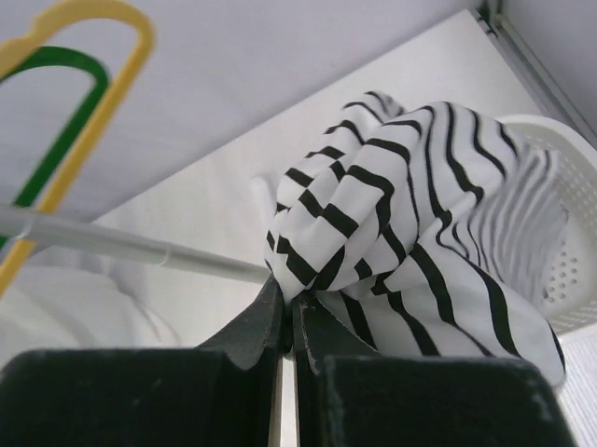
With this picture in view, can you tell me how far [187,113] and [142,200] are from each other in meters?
0.237

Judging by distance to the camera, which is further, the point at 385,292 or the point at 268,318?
the point at 385,292

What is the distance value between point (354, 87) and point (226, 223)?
323 mm

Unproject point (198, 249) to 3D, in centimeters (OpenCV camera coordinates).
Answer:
(-18.0, 4.0, 65.5)

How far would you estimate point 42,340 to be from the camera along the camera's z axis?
19.06 inches

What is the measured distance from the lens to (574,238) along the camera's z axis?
0.418 m

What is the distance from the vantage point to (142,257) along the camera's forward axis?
320 mm

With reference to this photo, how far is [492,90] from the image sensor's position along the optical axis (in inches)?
20.40

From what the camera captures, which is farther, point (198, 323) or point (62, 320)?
point (198, 323)

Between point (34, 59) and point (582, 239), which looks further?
point (582, 239)

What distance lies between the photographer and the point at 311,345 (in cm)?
7.6

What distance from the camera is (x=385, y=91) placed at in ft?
1.931

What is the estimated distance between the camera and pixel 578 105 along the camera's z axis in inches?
18.53

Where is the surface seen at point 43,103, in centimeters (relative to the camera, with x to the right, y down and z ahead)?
(-37.3, -18.0, 52.9)

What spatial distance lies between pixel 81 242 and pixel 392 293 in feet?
0.778

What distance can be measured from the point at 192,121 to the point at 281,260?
57.3 centimetres

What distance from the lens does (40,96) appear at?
1.697ft

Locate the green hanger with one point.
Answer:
[74, 128]
